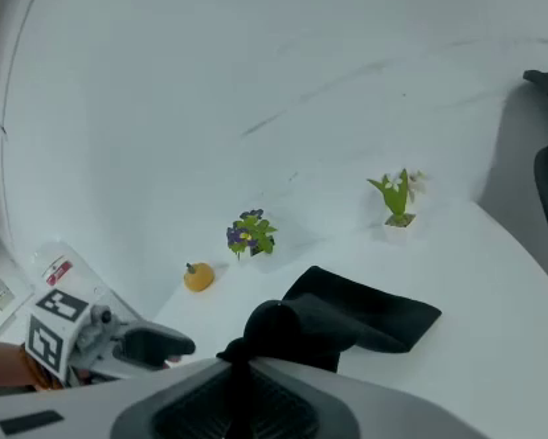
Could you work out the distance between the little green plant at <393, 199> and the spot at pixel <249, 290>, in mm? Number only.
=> 364
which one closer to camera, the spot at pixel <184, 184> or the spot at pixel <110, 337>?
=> spot at pixel <110, 337>
